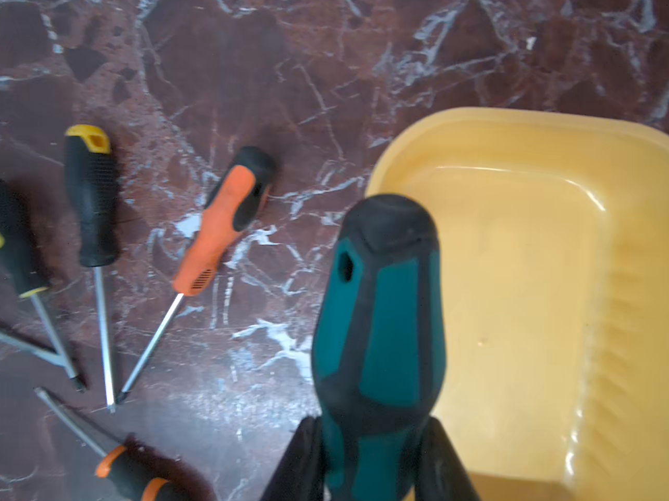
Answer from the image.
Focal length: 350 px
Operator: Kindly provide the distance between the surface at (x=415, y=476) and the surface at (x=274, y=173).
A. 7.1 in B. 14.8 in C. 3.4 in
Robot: A
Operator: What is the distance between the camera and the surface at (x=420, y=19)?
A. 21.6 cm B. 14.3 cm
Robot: A
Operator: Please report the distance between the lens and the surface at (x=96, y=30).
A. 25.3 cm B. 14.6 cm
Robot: A
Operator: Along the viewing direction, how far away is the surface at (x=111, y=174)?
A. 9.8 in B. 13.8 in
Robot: A
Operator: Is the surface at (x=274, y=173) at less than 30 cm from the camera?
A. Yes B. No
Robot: A
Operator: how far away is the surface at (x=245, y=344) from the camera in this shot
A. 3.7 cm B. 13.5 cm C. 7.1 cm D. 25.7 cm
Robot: D
